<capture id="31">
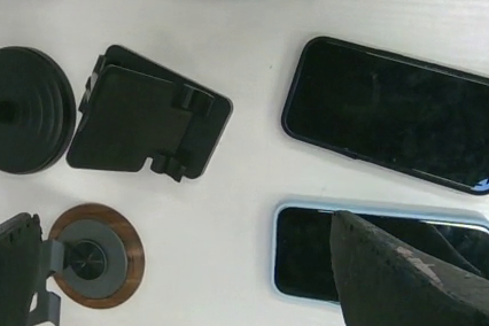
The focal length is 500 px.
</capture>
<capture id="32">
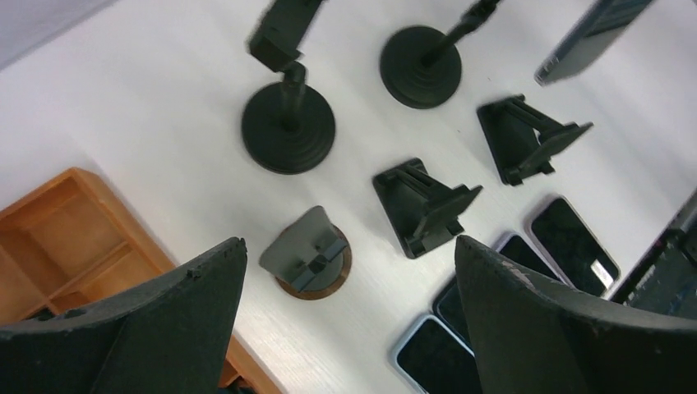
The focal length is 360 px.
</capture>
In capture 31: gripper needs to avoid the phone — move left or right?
left
